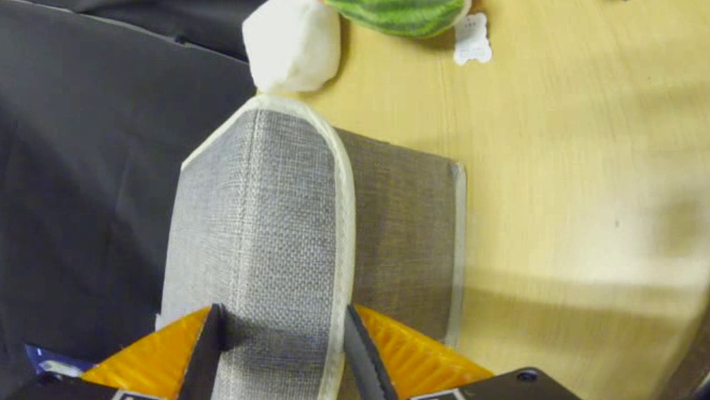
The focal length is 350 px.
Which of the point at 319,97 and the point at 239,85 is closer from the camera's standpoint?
the point at 319,97

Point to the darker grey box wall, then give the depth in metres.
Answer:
(405, 220), 0.201 metres

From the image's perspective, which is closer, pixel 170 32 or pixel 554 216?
pixel 554 216

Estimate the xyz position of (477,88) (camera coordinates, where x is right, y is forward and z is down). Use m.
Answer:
(0.107, 0.266, -0.102)

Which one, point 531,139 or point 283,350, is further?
point 531,139

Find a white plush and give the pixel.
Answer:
(292, 40)

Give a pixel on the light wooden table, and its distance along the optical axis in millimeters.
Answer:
(566, 133), 203 millimeters

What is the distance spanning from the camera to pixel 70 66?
2.115 feet

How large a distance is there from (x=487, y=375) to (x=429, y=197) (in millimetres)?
146

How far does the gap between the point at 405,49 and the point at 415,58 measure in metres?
0.025

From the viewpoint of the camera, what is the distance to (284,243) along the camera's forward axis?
0.461 feet

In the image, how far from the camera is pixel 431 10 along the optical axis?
22.1cm

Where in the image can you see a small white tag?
(471, 38)

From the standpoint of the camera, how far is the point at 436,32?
250 millimetres

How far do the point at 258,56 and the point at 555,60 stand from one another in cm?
34.9

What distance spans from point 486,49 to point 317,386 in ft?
0.987

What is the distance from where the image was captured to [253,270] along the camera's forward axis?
0.133 metres

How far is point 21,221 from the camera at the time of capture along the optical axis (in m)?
0.618

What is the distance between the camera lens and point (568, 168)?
0.652ft

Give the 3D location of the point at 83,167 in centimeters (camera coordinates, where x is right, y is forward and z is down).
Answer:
(-73.6, 73.5, -8.0)

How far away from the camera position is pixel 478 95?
264mm
